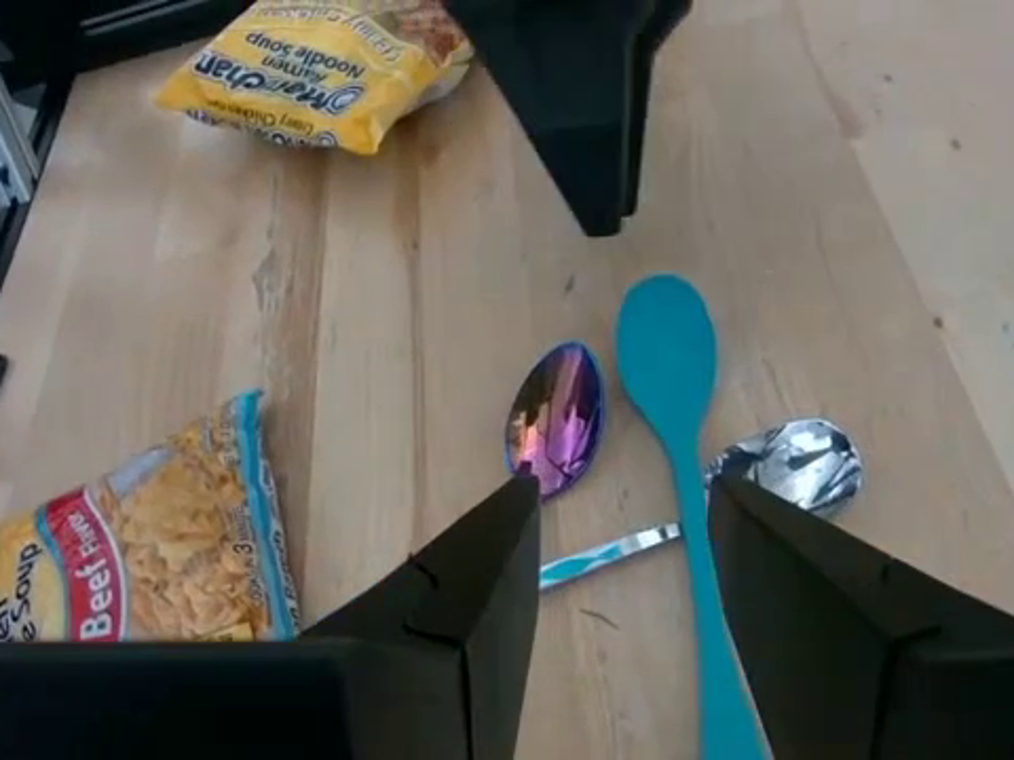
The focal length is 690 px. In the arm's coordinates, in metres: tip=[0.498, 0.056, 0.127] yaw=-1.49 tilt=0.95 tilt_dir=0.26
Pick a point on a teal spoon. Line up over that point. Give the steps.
Teal spoon: pixel (664, 338)
Spot straight below the gripper: (687, 648)
Error right in the image ≈ 0.004 m
Error up in the image ≈ 0.101 m
Image right, in the arm's axes = (cos(yaw), sin(yaw)) = (cos(-1.49), sin(-1.49)) = (0.081, -0.997)
Image up, in the arm's axes = (-sin(yaw), cos(yaw)) = (0.997, 0.081)
Move = error right × image right + error up × image up = 0.004 × (0.081, -0.997) + 0.101 × (0.997, 0.081) = (0.101, 0.004) m
Goal = tip + move = (0.498, 0.056) + (0.101, 0.004) = (0.599, 0.060) m
Length of the move = √(0.101² + 0.004²) = 0.101 m
Lined up before the move (within 0.02 m)? 0.101 ≥ 0.02, so no
